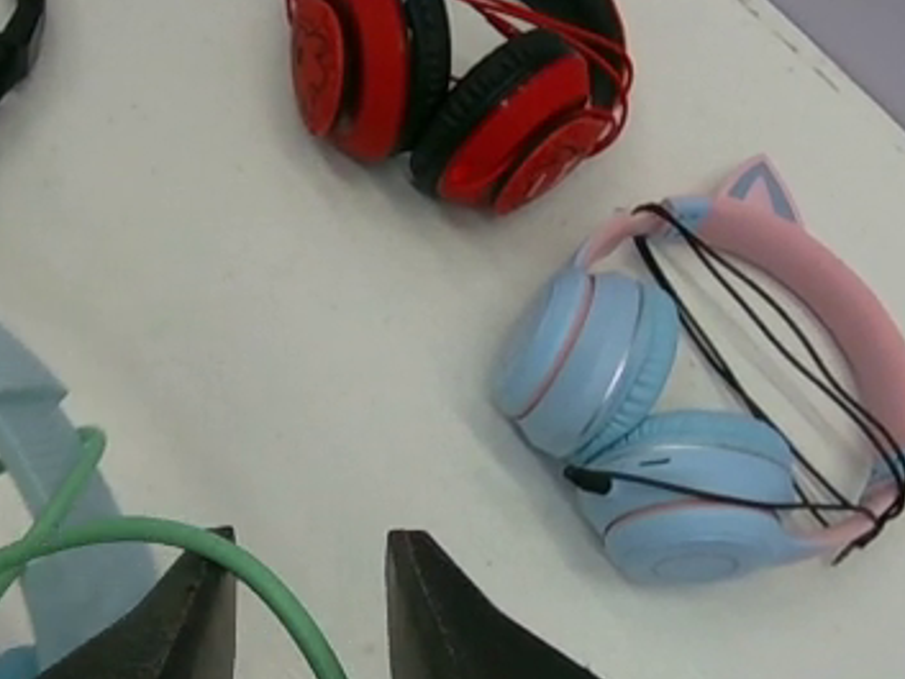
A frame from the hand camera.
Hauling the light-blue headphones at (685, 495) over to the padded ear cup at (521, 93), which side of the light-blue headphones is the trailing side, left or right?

right

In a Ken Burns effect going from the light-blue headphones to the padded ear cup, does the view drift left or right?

left

